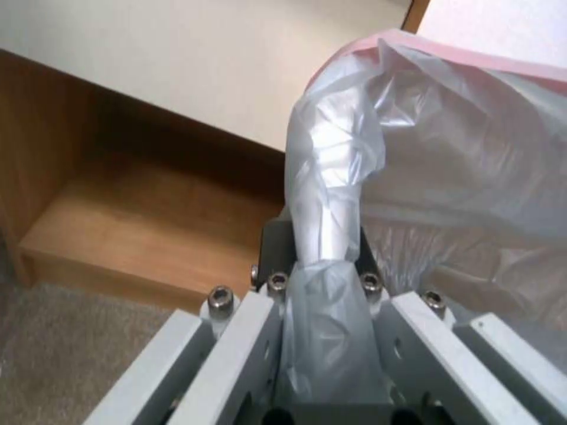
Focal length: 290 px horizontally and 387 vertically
the surface at (264,205) depth (centimeters): 56.5
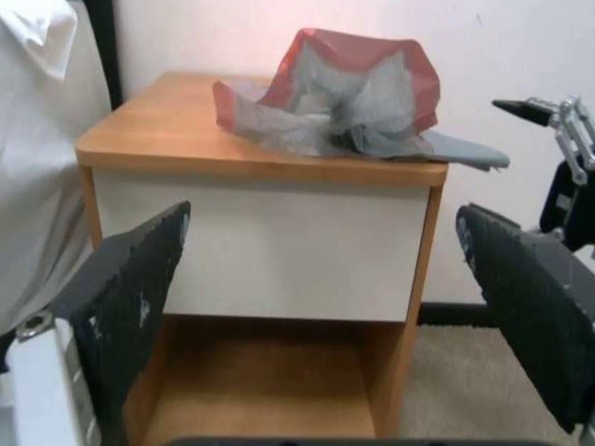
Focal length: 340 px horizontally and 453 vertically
the surface at (294,399) depth (centimeters): 59.6
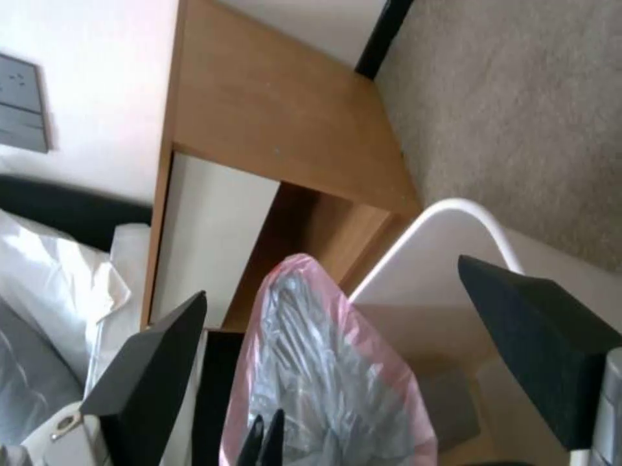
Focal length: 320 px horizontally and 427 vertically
the surface at (567,110) depth (centimeters): 39.5
